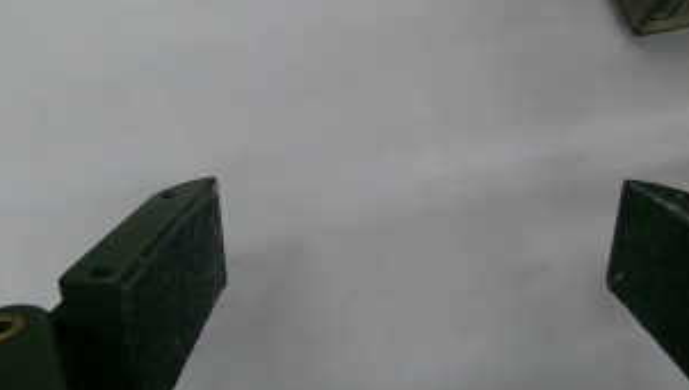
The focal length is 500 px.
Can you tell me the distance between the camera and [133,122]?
143 mm

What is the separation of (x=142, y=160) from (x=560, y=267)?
116 millimetres

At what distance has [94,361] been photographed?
0.066m

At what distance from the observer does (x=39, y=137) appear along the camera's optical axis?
14.2cm

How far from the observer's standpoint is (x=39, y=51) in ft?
0.496

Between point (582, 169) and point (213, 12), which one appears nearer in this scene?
point (582, 169)

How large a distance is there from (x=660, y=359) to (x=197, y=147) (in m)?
0.132

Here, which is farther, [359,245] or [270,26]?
[270,26]

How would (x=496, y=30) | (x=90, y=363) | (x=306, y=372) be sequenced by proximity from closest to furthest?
1. (x=90, y=363)
2. (x=306, y=372)
3. (x=496, y=30)

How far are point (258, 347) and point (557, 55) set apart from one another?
11.7cm

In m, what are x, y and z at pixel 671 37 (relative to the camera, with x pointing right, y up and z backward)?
(0.099, 0.047, -0.144)

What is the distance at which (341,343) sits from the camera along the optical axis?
12.2 cm

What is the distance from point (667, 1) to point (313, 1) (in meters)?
0.101

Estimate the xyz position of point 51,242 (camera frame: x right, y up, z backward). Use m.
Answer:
(-0.077, -0.013, -0.133)

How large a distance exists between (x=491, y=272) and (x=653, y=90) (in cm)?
7.4

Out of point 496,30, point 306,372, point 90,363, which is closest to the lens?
point 90,363

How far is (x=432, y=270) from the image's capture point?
4.98 inches

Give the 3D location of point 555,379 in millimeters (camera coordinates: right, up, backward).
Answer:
(51, -45, -117)

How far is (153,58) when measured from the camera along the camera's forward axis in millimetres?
149

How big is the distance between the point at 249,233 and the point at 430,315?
51 mm

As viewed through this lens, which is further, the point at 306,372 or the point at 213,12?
the point at 213,12

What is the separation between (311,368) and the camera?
12.1 cm

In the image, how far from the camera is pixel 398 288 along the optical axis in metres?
0.125
